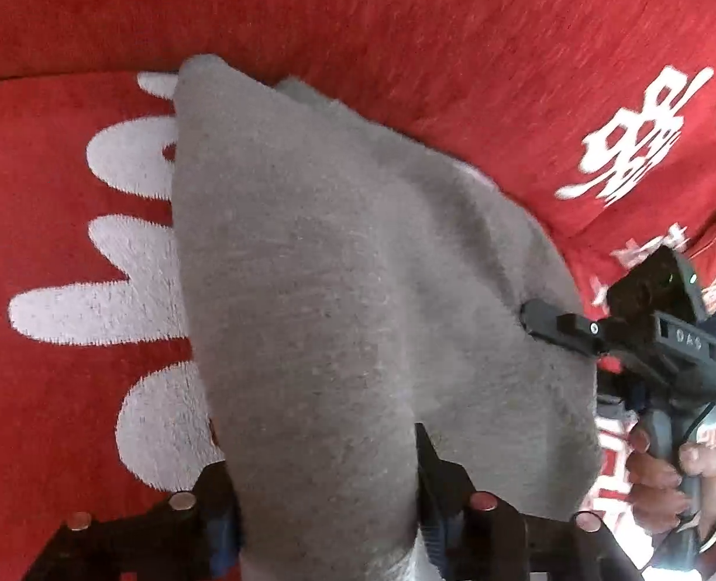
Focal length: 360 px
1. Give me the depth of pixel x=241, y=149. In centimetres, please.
11.3 cm.
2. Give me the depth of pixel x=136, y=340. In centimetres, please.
11.8 cm.
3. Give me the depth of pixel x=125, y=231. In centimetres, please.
12.7 cm.
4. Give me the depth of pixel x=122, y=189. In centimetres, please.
13.2 cm.
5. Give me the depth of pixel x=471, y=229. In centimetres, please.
19.6 cm.
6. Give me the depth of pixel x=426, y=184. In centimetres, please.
19.8 cm.
